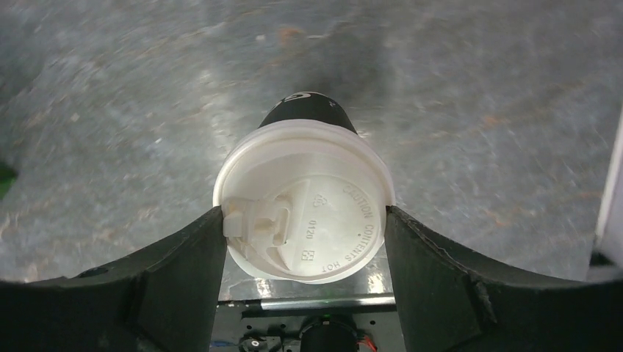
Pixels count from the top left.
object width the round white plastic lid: 77 millimetres
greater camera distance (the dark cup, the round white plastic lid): the dark cup
